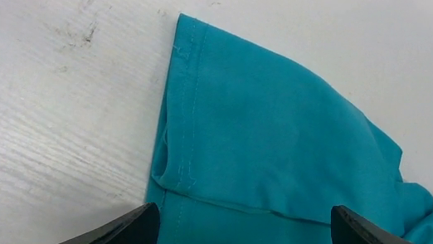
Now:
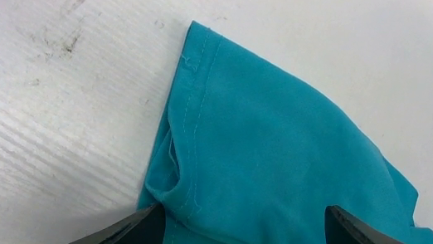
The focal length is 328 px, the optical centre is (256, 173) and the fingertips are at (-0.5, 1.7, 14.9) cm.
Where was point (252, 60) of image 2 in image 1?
[239, 44]
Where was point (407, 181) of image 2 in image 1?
[391, 140]
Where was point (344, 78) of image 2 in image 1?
[332, 53]
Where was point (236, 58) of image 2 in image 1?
[224, 43]
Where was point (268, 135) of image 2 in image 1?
[259, 110]
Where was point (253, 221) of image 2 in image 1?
[251, 186]
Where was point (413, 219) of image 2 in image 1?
[400, 175]
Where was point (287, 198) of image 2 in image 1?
[281, 164]
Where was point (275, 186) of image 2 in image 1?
[269, 154]
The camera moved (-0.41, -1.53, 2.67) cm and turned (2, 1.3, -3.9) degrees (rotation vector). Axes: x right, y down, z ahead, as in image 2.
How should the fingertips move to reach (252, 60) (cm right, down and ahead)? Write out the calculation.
Match in image 1: (239, 44)
Lens distortion: too large to triangulate
Estimated depth ≈ 19.0 cm
Right of the camera = (x - centre x) × depth / focal length = (252 - 256) × 19.0 / 328 = -0.2 cm
Down from the camera = (y - centre y) × depth / focal length = (60 - 173) × 19.0 / 328 = -6.5 cm
From the fingertips = (right, down, depth) - fingertips = (-0.2, -6.5, 19.0) - (-0.5, 1.7, 14.9) = (0.3, -8.2, 4.1) cm
Between the fingers? no
